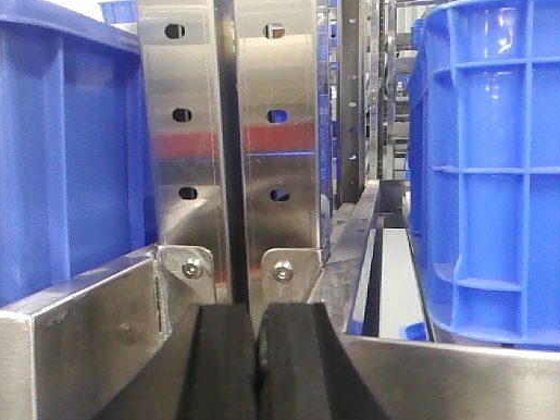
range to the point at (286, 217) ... 35.0 cm
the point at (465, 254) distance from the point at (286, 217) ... 11.4 cm
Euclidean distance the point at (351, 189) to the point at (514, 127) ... 71.4 cm
